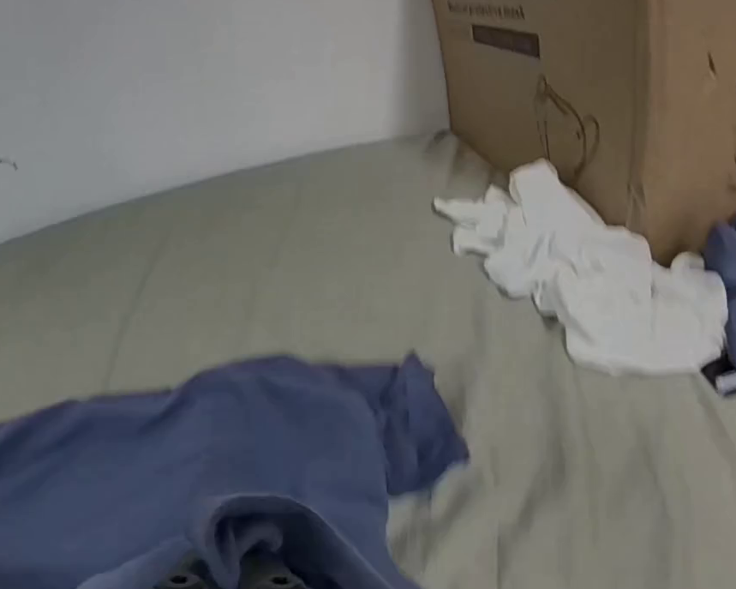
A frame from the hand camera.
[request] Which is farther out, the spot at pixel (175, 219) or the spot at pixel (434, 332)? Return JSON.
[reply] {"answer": "spot at pixel (175, 219)"}
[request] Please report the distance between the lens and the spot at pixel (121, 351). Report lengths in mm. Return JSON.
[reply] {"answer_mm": 463}
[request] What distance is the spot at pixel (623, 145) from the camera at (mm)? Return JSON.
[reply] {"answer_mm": 440}
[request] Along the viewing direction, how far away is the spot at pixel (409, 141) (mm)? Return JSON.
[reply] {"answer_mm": 938}
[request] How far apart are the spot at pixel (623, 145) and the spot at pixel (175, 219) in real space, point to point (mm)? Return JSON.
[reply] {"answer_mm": 652}
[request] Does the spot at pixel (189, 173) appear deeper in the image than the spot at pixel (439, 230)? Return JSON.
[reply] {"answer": true}
